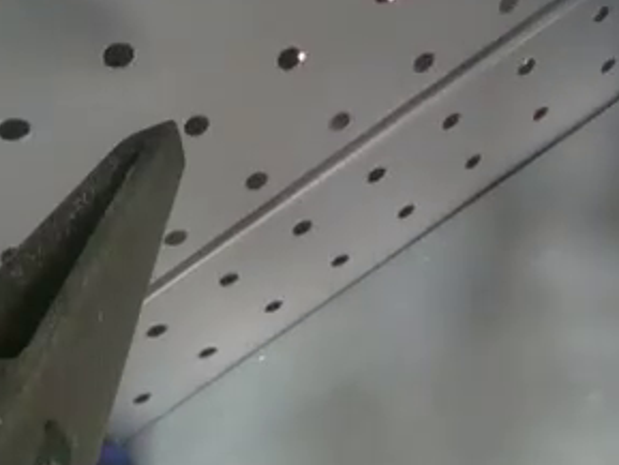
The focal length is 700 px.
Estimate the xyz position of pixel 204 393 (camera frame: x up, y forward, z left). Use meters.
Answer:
(-0.051, 0.236, 0.033)

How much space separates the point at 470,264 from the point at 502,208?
0.067 ft

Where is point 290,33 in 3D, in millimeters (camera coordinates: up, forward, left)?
(42, 147, 4)

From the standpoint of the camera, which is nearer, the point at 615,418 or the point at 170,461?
the point at 615,418

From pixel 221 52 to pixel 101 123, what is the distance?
0.028 m

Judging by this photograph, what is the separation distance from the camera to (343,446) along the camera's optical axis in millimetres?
208

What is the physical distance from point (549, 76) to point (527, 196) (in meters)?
0.041

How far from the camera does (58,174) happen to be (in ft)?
0.503

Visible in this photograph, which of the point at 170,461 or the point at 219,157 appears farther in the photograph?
the point at 170,461

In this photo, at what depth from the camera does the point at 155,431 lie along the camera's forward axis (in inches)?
9.37

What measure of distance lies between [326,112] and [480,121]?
49 millimetres

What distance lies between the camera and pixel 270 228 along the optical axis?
0.624 ft

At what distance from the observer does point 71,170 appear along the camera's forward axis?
0.504 ft

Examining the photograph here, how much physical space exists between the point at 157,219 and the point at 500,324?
119 millimetres

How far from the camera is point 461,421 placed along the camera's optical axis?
0.196 meters

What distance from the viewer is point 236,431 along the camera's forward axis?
0.225 metres

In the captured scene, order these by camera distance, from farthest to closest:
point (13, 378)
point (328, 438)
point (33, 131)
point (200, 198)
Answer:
point (328, 438) > point (200, 198) > point (33, 131) > point (13, 378)

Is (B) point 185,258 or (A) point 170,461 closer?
(B) point 185,258

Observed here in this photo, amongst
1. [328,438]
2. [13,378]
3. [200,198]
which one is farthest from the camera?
[328,438]

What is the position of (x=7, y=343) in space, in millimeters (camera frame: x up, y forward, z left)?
(-13, 88, 35)

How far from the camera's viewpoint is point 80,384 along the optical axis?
0.306 feet

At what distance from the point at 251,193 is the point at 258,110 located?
0.087ft

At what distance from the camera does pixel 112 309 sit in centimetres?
10.2
